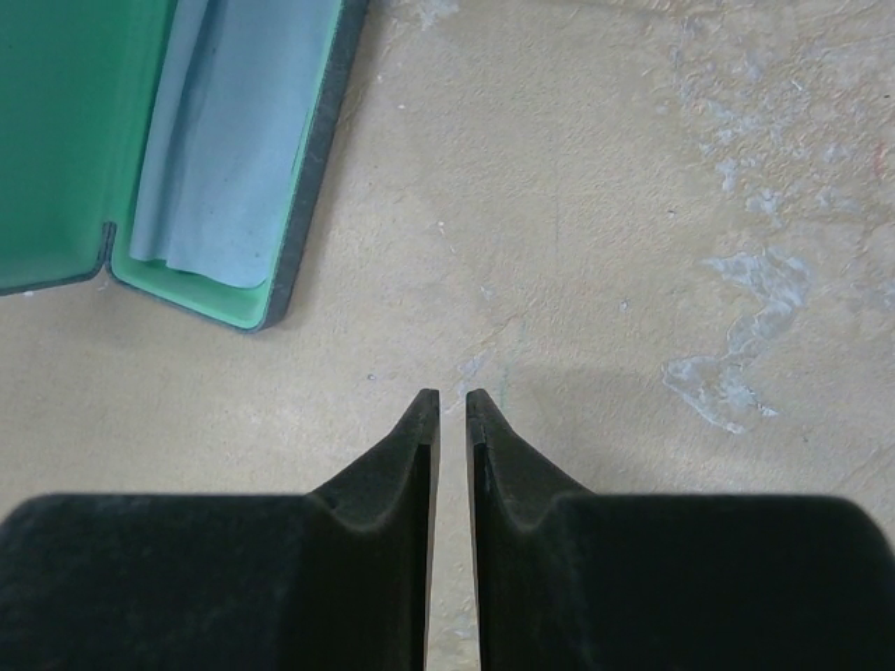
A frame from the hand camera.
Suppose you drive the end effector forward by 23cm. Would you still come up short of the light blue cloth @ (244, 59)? Nope
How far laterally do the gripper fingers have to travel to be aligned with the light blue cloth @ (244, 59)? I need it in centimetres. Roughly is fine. It comes to 7cm left.
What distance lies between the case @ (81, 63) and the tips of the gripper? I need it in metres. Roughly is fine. 0.15m away.
